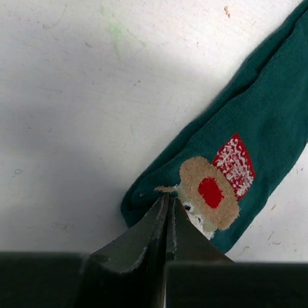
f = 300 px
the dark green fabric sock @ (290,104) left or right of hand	Right
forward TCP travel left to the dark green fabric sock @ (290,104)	3 inches
